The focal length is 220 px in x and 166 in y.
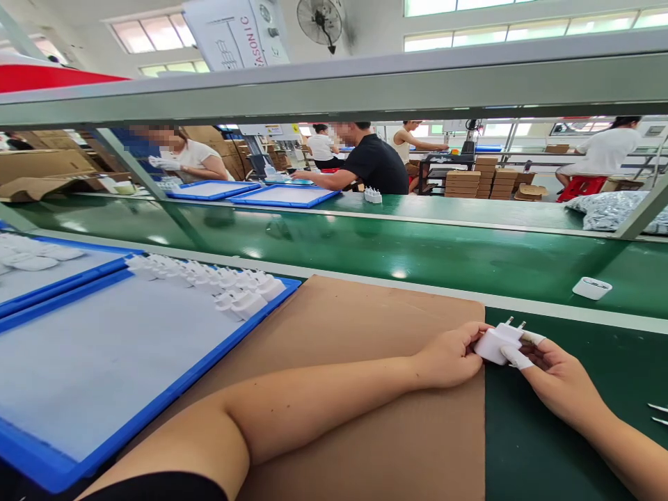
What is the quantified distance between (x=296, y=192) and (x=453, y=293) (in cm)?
115.0

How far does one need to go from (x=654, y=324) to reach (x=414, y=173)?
3040 mm

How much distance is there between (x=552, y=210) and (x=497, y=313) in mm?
770

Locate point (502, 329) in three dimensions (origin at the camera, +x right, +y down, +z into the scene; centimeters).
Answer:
(23.0, 14.8, 24.8)

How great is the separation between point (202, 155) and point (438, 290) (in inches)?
75.80

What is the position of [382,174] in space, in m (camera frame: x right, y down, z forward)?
(0.234, -0.486, 1.040)

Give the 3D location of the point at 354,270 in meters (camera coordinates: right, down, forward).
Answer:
(0.190, 0.232, 1.942)

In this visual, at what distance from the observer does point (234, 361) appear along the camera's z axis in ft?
1.287

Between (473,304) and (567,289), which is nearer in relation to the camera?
(473,304)

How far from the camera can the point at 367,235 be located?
1.582m

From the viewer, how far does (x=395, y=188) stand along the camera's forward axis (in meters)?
1.079

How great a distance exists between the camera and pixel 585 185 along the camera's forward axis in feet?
6.377

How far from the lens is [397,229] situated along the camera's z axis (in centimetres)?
137.6

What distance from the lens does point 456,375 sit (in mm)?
225

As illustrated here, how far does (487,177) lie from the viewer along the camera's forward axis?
2.229 m

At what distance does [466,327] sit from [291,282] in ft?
1.180

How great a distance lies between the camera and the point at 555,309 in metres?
0.300

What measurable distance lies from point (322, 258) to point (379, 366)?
1.843 metres

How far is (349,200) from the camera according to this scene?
1134 mm
